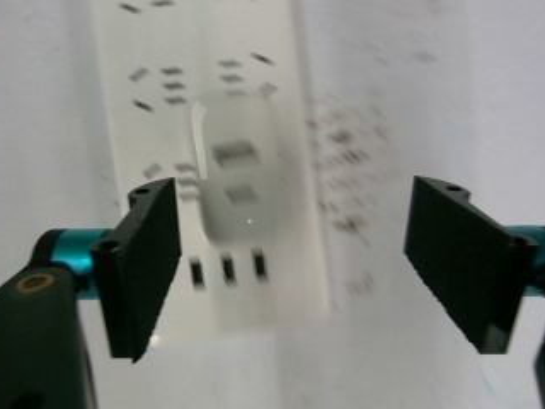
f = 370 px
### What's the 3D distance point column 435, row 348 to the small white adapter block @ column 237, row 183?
138mm

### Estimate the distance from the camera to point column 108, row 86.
155mm

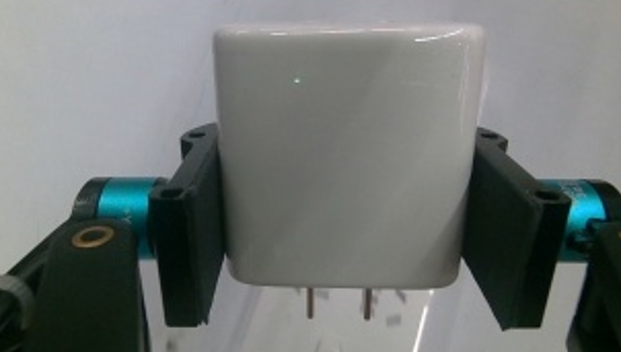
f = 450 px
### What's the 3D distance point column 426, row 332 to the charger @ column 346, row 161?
204mm

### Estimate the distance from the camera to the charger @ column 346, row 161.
85mm

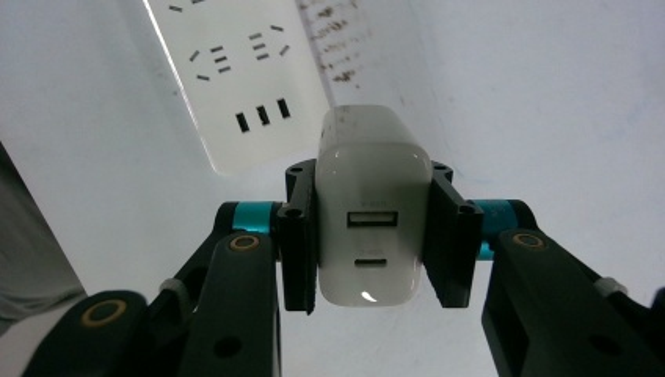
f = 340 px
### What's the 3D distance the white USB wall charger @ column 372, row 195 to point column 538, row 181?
243mm

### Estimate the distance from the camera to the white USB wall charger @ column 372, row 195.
96mm

